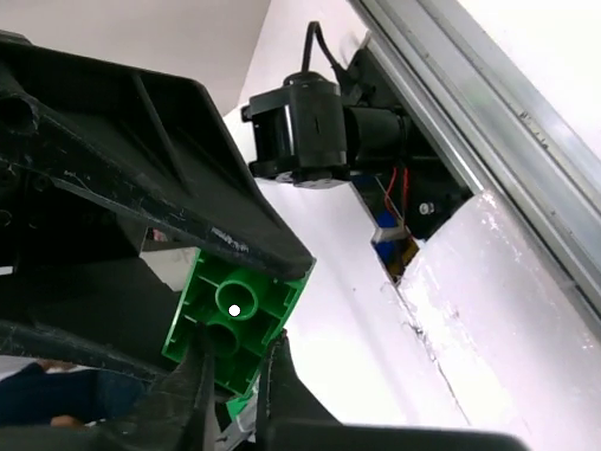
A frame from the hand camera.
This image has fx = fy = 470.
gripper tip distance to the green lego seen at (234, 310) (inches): 0.8
